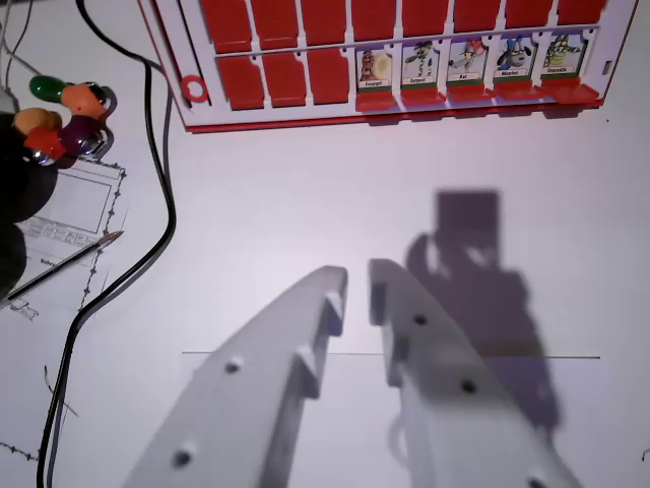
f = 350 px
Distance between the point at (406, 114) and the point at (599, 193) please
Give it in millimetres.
149

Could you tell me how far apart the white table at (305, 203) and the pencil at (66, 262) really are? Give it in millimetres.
201

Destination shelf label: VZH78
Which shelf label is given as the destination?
Shelf VZH78

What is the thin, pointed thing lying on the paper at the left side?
It looks like a pencil with its sharpened tip pointing up and to the right.

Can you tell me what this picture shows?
Two pale gripper jaws reach over a white surface, with a red frame of flaps and picture cards at the top, and a black cable, colourful rounded pieces, a pencil and printed paper on the left.

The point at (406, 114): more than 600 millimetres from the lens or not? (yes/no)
No

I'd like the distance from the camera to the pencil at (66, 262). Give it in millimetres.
288

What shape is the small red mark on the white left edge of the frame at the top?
It is a ring, like a small circle with an open middle.

